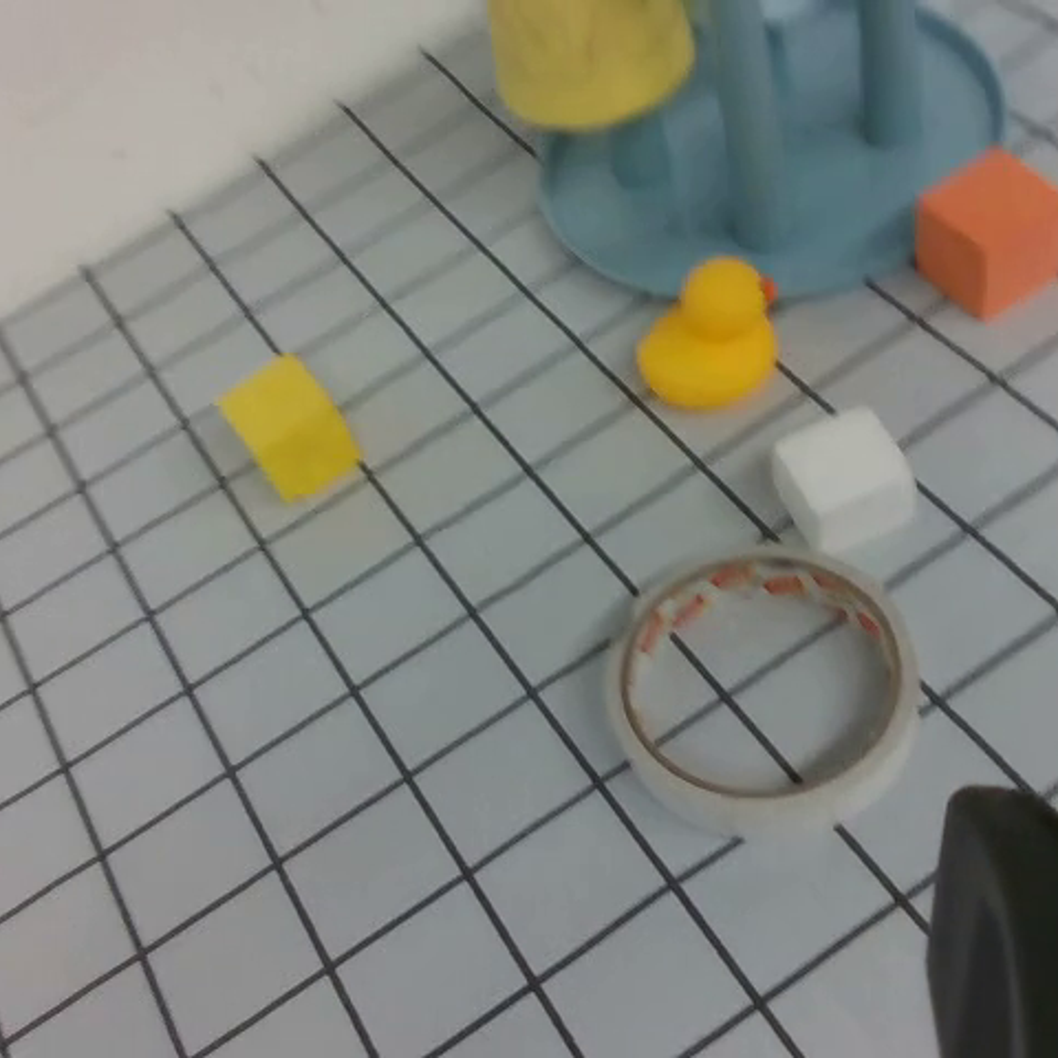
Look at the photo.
Determine whether the tape roll is narrower than 7 centimeters. Write 1 for yes and 0 for no. 0
How wide do my fingers need to spread to hold the yellow cube in centimeters? Just the number. 3.3
What's the span of the yellow cube along its longest direction in centimeters? Just the number. 4.8
